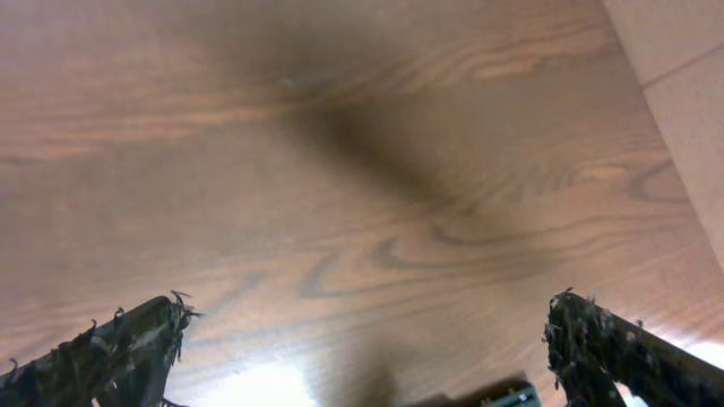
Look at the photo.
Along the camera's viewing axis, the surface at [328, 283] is 0.421 m out.
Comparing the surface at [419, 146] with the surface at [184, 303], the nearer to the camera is the surface at [184, 303].
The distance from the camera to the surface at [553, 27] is 0.557 m.
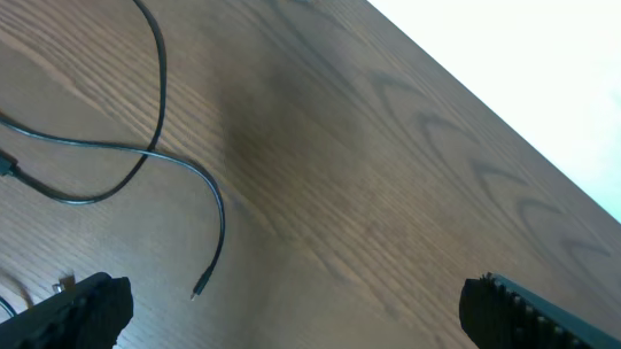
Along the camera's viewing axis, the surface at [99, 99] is 0.373 m out.
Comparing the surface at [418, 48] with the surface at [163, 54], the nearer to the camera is the surface at [163, 54].
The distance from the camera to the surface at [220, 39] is 0.436 m.
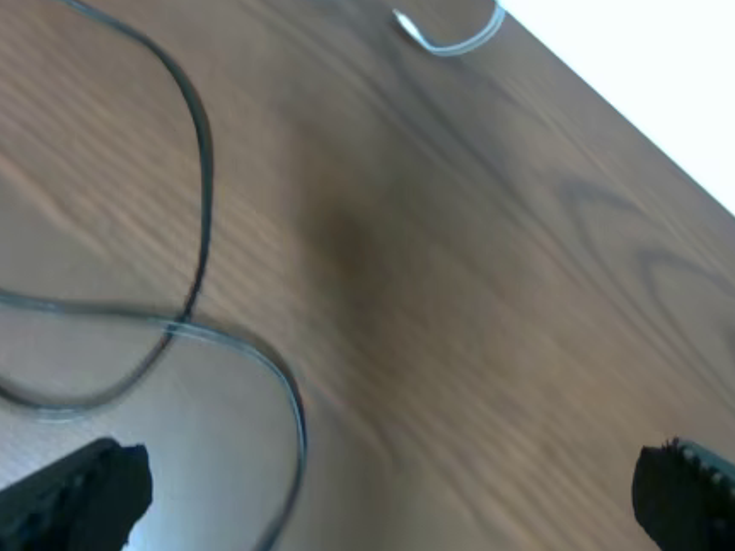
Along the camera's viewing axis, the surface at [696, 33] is 0.375 m out.
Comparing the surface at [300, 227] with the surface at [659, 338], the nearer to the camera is the surface at [300, 227].
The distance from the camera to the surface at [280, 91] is 0.393 m.
